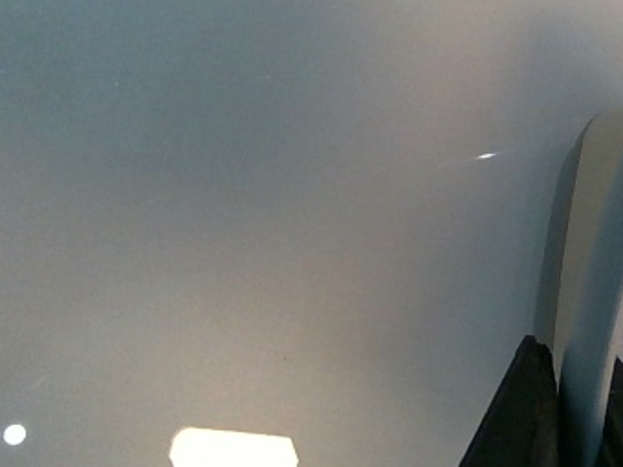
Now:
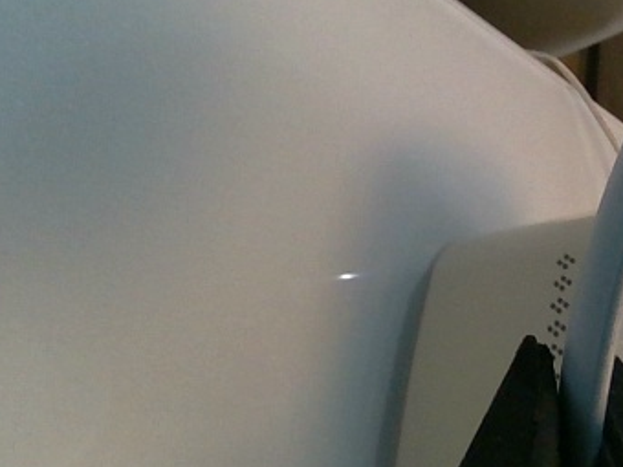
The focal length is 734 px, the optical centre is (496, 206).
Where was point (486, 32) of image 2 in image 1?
out of view
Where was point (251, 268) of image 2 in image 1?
[403, 146]
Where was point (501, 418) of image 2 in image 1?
on the gripper
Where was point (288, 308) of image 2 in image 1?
[441, 185]
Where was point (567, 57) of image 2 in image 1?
out of view
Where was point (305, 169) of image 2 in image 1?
[448, 44]
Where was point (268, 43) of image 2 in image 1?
out of view
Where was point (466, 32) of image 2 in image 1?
out of view
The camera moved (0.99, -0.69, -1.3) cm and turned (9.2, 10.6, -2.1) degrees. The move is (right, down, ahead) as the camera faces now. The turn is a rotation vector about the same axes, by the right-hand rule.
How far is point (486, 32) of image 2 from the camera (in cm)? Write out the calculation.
Match in image 1: out of view, so can't triangulate
Depth by eye: about 62.1 cm
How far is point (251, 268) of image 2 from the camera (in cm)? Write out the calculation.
Match in image 1: (403, 146)
Lens distortion: small
Without the rotation = (403, 146) rotated by (-9.2, -10.6, 2.1) degrees = (260, 258)
Shift in y = 258 - 268 = -10 px
Pixels from centre = 258 - 206 = 52 px
Depth = (focal length * move down - pixels from centre * move ahead) / shift = (734 * (-0.69) - 52 * (-1.3)) / (-10) = (-506.46 - (-67.6)) / (-10) = -438.86 / (-10) = 43.9 cm
